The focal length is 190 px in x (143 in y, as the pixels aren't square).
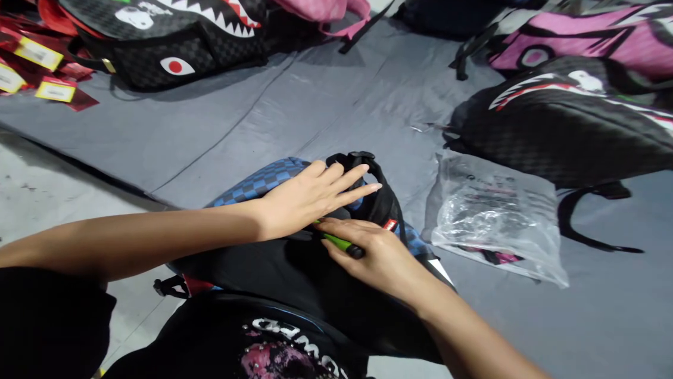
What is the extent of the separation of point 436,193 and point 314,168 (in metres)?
0.414

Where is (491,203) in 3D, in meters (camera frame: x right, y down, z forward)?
(0.301, 0.042, 0.520)

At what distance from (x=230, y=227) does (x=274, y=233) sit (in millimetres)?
45

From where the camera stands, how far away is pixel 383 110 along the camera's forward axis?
2.154 feet

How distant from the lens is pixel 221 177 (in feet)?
1.235

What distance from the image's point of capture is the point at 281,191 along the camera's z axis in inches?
7.86

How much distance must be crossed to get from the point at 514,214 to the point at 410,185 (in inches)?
7.46

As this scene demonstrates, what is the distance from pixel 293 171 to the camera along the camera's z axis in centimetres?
23.0

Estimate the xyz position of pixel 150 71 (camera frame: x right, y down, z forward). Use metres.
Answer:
(-0.444, -0.392, 0.366)

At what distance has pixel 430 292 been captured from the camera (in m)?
0.205

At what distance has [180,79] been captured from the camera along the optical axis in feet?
1.399

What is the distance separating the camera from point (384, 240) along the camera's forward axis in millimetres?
214

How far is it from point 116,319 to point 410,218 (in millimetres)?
1564

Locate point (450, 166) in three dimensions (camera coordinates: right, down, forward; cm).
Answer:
(25.9, -7.3, 58.8)

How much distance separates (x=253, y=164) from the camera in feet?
1.380

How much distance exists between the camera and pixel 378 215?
0.307m

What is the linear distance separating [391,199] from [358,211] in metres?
0.051

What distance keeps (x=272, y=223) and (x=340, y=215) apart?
6.51 inches
